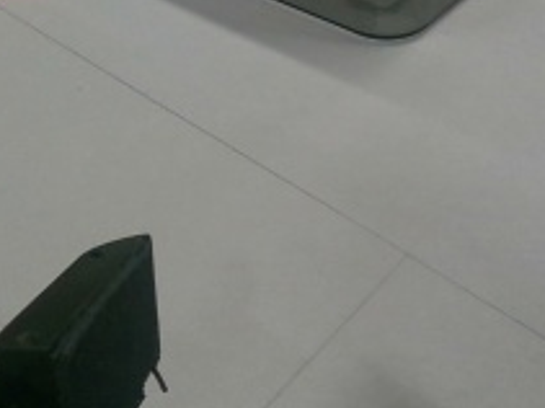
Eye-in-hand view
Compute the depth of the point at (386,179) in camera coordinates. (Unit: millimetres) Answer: 185 mm from the camera.
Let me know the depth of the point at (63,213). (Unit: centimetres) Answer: 19.0 cm from the camera.
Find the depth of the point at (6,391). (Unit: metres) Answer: I'd say 0.065 m.
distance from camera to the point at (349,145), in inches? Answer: It's about 7.7 in away.
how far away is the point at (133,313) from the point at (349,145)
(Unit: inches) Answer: I'd say 5.0 in.
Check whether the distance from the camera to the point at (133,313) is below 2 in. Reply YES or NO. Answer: NO
